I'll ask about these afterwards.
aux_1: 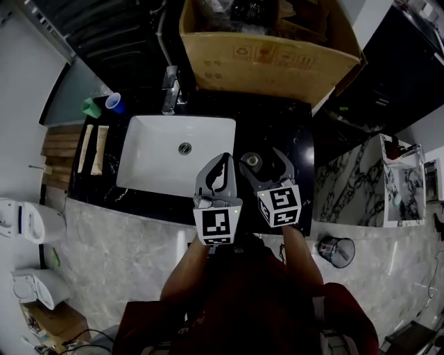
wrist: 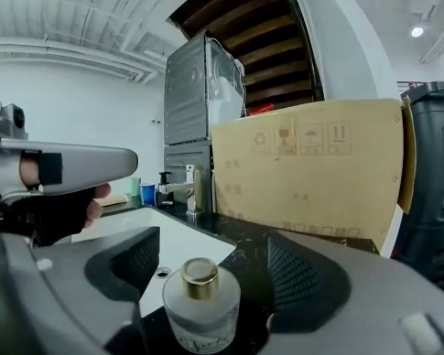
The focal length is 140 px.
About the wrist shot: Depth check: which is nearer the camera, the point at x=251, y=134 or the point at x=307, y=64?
The point at x=251, y=134.
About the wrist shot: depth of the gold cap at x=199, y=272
0.098 metres.
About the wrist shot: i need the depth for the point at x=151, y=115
2.294 metres.
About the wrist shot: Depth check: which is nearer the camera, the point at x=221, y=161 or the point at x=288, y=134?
The point at x=288, y=134.
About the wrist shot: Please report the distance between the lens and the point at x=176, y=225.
0.426 metres.
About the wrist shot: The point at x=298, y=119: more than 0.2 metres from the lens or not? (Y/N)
Y.
